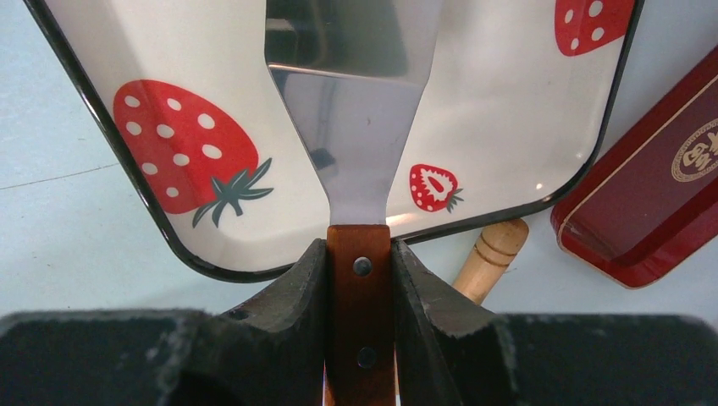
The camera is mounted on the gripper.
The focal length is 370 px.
Input: How far into the scene is the spot at pixel 562,97, counting from the camera?
Output: Roughly 0.218 metres from the viewpoint.
Input: the spot at pixel 159,279 vs the spot at pixel 300,103, which is further away
Output: The spot at pixel 159,279 is farther.
Input: depth check: the spot at pixel 193,108 vs the spot at pixel 572,193, which is farther
Output: It would be the spot at pixel 572,193.
Input: Which sits closer to the camera, the spot at pixel 188,222 or the spot at pixel 516,194, in this frame?
Output: Closer: the spot at pixel 188,222
Input: How much distance lies between the spot at pixel 516,194 and the spot at pixel 193,108, point to point?
Output: It's about 0.204 metres.
